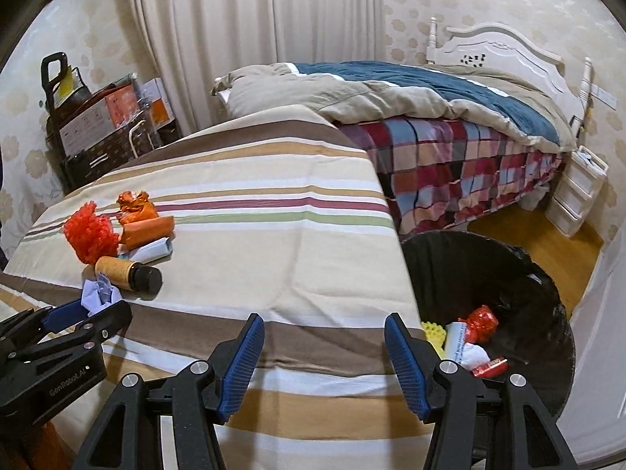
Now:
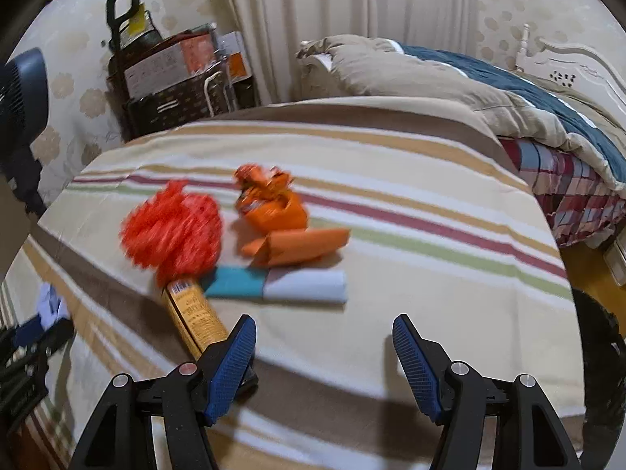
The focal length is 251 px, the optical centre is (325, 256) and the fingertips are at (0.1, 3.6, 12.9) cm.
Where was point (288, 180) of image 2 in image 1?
[146, 196]
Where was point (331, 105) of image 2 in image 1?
[198, 137]
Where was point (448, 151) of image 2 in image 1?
[280, 146]
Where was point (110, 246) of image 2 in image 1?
[55, 267]
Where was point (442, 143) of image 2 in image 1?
[275, 142]
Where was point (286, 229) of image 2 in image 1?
[136, 221]
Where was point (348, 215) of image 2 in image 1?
[192, 211]
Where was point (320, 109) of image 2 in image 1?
[192, 142]
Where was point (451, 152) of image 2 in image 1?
[283, 146]
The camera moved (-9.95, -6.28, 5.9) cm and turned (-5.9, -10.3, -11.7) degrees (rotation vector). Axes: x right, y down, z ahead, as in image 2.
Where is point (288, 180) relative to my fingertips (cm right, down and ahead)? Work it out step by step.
In image 1: (146, 196)
Lens distortion: too large to triangulate
Depth ≈ 15.9 cm
Right of the camera ≈ -2.5 cm
Down from the camera ≈ -5.0 cm
From the fingertips = (right, down, depth) − fingertips = (-2.5, -5.0, 15.9) − (0.1, 3.6, 12.9) = (-2.6, -8.6, 3.0) cm
Between the fingers? no
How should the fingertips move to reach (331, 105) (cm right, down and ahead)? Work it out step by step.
In image 1: (198, 137)
Lens distortion: too large to triangulate
Depth ≈ 25.6 cm
Right of the camera ≈ 0.7 cm
Down from the camera ≈ -17.6 cm
From the fingertips = (right, down, depth) − fingertips = (0.7, -17.6, 25.6) − (0.1, 3.6, 12.9) = (0.6, -21.2, 12.7) cm
Between the fingers? no
